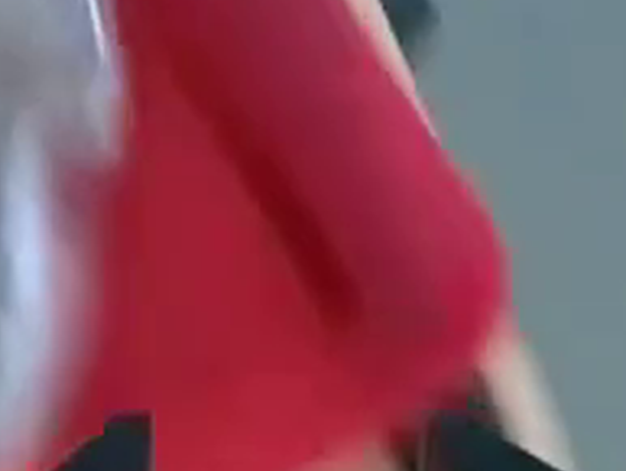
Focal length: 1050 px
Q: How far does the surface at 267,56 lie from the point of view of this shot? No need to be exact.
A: From the lens, the surface at 267,56 is about 225 millimeters away.
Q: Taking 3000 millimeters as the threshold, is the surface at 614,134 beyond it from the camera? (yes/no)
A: no
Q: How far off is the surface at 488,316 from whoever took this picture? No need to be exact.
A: From the lens, the surface at 488,316 is about 222 millimeters away.
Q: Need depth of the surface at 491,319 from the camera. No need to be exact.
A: The surface at 491,319 sits 222 millimeters from the camera.
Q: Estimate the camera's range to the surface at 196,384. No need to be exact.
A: The camera sees the surface at 196,384 at a depth of 220 millimeters.
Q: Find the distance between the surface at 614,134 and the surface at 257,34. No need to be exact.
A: The straight-line distance between the surface at 614,134 and the surface at 257,34 is 1127 millimeters.
